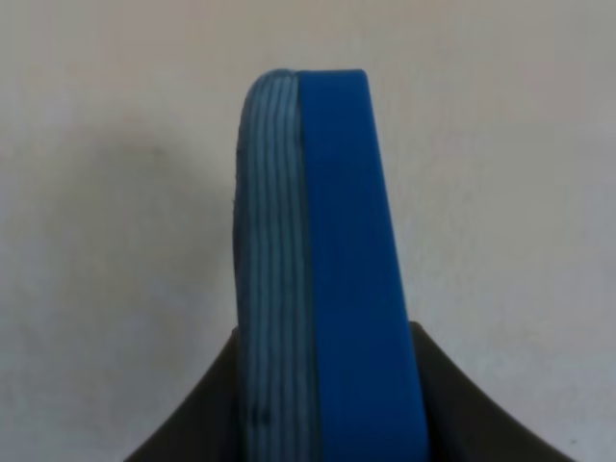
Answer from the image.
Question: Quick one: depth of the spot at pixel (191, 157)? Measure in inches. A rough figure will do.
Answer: 8 in.

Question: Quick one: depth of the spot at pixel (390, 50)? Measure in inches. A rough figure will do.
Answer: 9 in.

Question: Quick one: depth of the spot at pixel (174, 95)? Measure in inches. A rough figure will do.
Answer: 9 in.

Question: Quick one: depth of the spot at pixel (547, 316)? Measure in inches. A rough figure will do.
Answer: 8 in.

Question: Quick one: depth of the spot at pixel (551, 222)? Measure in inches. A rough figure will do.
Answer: 8 in.

